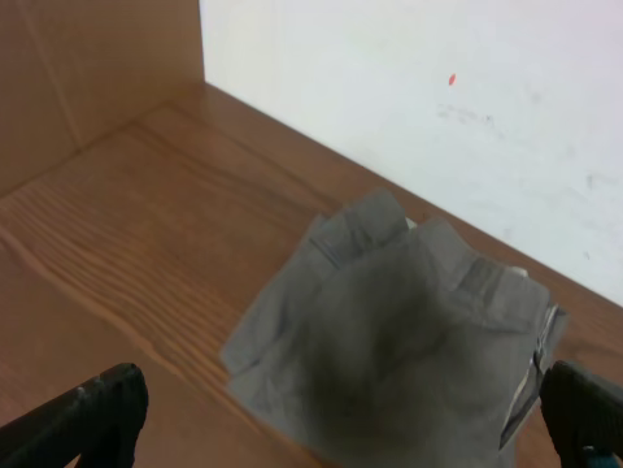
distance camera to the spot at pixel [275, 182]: 0.55 m
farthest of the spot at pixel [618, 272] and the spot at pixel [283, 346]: the spot at pixel [618, 272]
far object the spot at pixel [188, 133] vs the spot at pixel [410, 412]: the spot at pixel [188, 133]
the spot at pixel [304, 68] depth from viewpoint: 0.55 m
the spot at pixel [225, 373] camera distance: 0.39 m
